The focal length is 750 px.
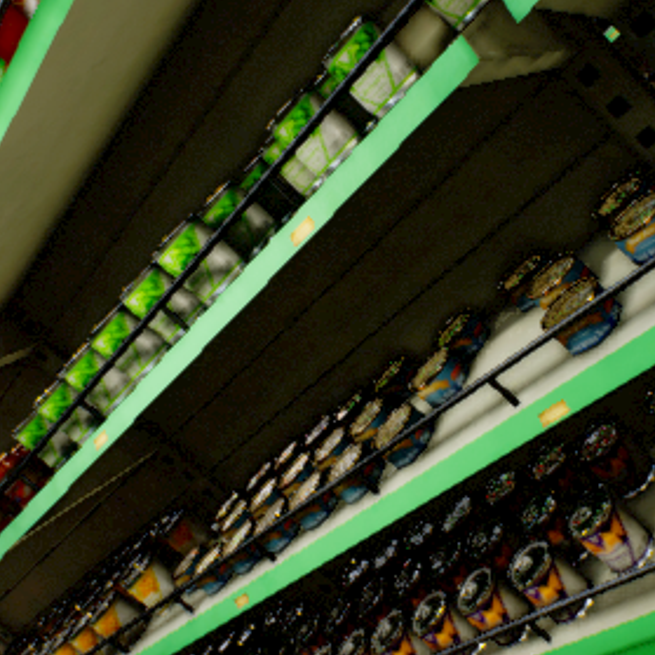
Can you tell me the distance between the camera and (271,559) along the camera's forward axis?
2.12 meters

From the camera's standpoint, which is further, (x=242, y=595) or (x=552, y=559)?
(x=242, y=595)

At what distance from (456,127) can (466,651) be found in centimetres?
143

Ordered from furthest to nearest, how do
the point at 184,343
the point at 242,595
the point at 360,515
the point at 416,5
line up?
the point at 242,595, the point at 360,515, the point at 184,343, the point at 416,5

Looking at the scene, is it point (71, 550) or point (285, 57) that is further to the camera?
point (71, 550)

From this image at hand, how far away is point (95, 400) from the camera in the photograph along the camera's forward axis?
2.06m

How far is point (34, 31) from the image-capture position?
1.39 metres

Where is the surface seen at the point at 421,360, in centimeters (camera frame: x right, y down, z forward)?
(29, 9, 228)

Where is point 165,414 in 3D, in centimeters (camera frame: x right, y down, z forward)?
(-58, 31, 283)

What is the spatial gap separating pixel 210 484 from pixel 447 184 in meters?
1.58

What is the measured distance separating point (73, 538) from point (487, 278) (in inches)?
95.0

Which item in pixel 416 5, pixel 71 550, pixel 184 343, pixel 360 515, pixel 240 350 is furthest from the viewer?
pixel 71 550

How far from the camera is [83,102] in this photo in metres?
1.78

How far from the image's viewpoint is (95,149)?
216cm

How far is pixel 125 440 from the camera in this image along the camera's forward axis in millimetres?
2819

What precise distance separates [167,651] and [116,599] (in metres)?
0.35

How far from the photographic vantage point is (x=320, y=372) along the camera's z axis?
8.04ft

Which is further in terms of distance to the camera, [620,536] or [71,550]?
[71,550]

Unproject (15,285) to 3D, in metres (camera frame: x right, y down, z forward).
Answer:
(-1.06, -0.15, 2.66)

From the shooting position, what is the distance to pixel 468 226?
6.49 ft

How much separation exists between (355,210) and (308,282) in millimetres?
304

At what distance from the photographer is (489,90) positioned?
176 centimetres

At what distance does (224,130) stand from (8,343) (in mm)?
1225
